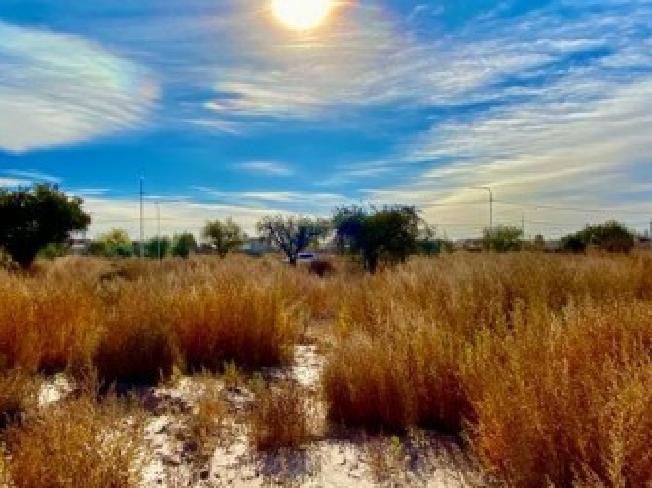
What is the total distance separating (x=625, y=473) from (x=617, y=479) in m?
1.23

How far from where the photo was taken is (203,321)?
724cm

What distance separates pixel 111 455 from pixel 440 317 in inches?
186

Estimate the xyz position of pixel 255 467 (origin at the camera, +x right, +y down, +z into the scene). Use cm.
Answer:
(-50, 158, 409)

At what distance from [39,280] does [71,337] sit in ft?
5.95

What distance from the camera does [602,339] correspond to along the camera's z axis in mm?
4446

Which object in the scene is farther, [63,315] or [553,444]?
[63,315]

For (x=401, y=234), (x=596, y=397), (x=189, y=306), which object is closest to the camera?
(x=596, y=397)

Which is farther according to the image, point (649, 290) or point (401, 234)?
point (401, 234)

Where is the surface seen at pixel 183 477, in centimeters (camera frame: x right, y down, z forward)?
(-96, 157, 388)

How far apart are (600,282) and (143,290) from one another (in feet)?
21.8

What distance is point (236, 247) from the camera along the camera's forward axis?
5545 centimetres

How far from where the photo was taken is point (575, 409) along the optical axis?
3.40 m

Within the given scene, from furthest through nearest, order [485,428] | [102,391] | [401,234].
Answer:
[401,234], [102,391], [485,428]

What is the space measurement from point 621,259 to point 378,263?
8.71 metres

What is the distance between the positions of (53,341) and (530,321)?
515 centimetres

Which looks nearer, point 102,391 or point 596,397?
point 596,397

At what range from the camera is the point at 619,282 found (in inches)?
358

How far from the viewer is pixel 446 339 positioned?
18.6 ft

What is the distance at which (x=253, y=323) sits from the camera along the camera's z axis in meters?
7.44

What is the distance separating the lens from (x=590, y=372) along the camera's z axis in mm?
3993

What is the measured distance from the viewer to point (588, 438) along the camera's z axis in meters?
3.22

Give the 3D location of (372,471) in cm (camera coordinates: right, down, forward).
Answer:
(32, 156, 399)
